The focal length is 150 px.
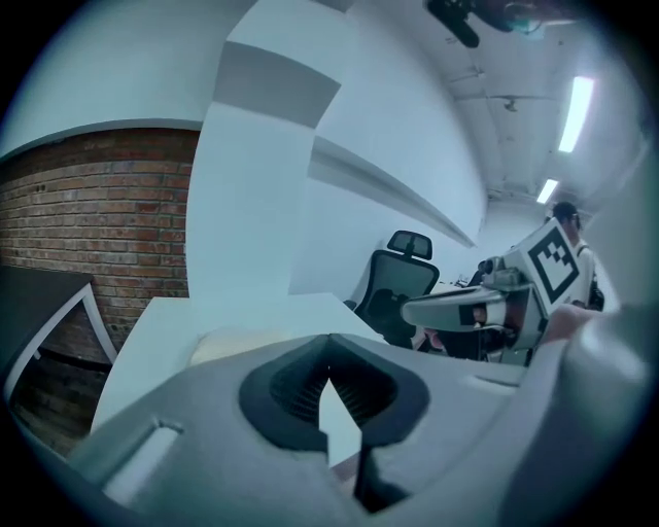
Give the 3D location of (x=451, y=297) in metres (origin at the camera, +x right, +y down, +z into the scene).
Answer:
(0.118, 0.037, 0.125)

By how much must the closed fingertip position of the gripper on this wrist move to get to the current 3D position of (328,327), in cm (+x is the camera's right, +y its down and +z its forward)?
(-0.8, 19.1, 42.4)

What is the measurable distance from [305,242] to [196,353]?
704mm

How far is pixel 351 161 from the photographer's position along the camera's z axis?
30.67 inches

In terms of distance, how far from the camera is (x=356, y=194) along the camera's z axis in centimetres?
95.2

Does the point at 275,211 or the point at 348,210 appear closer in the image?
the point at 275,211

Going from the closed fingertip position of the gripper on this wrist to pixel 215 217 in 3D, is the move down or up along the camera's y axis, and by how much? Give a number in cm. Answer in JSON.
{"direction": "up", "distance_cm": 20.0}

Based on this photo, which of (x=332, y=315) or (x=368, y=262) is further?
(x=368, y=262)

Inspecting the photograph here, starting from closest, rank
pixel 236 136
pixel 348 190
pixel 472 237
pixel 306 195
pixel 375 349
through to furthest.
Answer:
pixel 375 349 → pixel 236 136 → pixel 306 195 → pixel 348 190 → pixel 472 237

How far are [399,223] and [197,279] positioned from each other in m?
1.425

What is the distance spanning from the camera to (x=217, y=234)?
1.570 feet

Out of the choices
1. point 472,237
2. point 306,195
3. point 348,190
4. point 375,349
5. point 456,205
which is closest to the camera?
point 375,349

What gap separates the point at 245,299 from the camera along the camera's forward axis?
594 mm

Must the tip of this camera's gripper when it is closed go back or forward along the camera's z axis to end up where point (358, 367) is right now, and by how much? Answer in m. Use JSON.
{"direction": "back", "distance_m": 0.034}

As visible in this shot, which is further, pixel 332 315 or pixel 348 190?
pixel 348 190

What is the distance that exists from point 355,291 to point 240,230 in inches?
38.65

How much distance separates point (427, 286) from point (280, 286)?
1015mm

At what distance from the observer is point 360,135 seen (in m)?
0.665

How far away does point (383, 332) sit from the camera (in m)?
1.106

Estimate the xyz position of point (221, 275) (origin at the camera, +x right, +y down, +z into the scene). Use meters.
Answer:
(-0.409, 0.058, 0.525)

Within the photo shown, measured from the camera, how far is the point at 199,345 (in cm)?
30.8

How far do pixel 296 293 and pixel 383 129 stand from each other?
3.715 ft

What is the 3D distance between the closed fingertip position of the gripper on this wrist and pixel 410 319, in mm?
80

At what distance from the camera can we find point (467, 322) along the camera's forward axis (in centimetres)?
10.8

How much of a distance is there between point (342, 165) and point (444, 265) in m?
2.468

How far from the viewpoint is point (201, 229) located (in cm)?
44.3

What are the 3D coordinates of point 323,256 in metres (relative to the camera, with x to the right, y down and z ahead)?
(-0.032, -0.021, 0.970)
